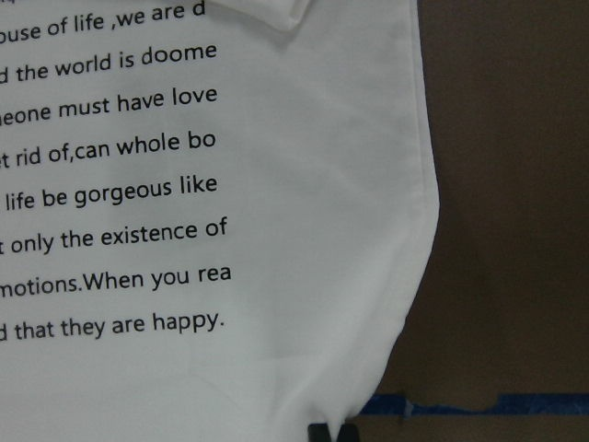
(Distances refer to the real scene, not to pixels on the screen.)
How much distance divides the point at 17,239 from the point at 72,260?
1.27 inches

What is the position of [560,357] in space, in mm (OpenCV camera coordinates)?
(125, 65, 201)

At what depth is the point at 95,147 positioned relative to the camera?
8.64 inches

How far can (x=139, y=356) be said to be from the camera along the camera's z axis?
8.46 inches

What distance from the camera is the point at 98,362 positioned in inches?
8.53

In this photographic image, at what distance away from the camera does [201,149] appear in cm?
21.5

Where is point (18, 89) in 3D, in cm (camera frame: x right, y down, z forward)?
(-14.6, -6.9, 22.4)

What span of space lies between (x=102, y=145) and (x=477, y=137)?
0.188 metres

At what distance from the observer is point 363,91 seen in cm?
20.9

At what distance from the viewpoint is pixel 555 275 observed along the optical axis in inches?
7.96

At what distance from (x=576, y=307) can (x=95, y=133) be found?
252 mm

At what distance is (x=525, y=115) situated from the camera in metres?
0.205

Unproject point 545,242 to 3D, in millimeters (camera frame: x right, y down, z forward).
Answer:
(119, 11, 203)

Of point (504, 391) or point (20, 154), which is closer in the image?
point (504, 391)

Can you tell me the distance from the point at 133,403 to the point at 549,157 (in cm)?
23.8

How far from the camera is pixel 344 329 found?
205mm

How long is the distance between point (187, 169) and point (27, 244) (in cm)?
9.3

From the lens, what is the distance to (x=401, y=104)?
0.208 meters

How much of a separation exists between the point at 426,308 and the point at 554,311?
6.0 centimetres
